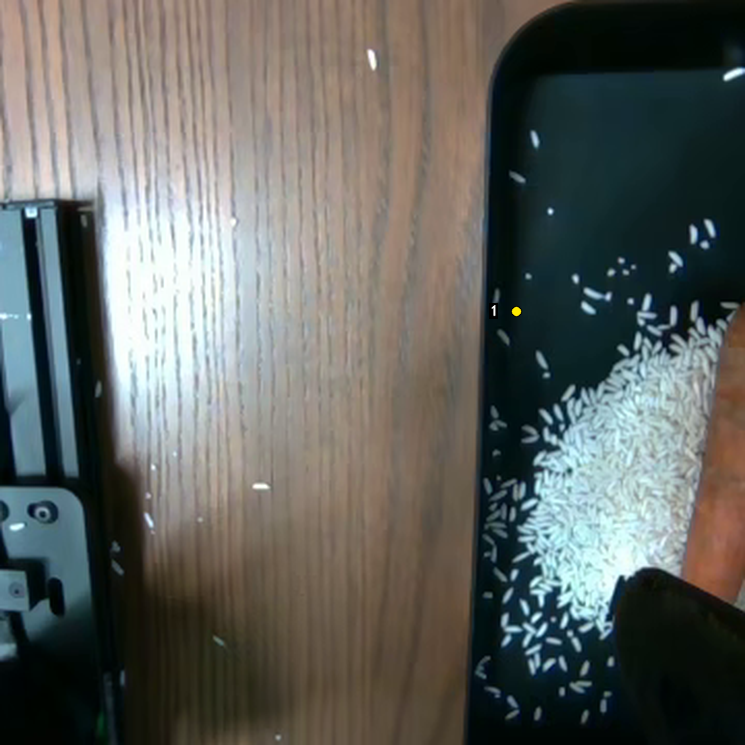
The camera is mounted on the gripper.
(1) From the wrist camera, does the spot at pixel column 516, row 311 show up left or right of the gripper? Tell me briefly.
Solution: Easy: right.
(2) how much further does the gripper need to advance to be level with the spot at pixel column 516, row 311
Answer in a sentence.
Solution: That'd be 6.2 inches.
